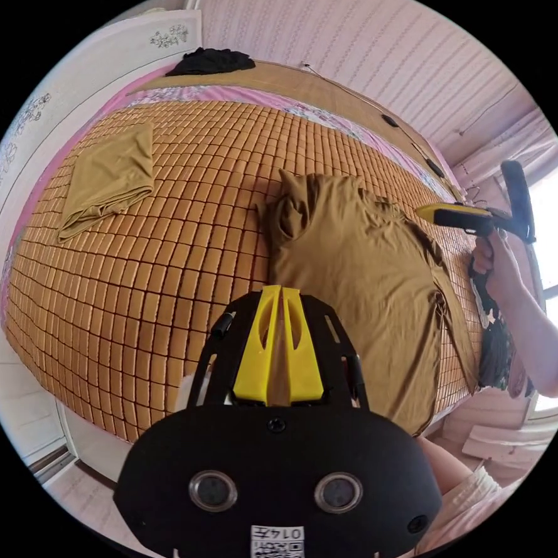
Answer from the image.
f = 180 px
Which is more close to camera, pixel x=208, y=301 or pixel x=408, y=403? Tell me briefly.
Pixel x=208, y=301, by the look of it.
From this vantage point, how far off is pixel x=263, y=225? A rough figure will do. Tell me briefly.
28 cm from the camera.
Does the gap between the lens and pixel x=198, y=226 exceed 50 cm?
Nope
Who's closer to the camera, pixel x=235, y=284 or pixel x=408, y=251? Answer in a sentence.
It looks like pixel x=235, y=284 is nearer.
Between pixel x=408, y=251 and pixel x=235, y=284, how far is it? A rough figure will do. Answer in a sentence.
They're about 41 cm apart.
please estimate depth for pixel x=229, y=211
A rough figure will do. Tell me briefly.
Roughly 27 cm from the viewpoint.
